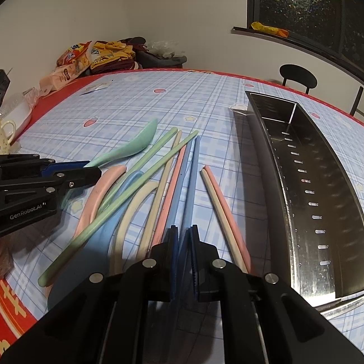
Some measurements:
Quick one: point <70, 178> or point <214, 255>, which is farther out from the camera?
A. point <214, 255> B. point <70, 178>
B
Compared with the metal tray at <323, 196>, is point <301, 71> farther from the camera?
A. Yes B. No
A
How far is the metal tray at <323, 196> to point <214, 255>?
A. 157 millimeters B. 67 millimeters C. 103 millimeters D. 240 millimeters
A
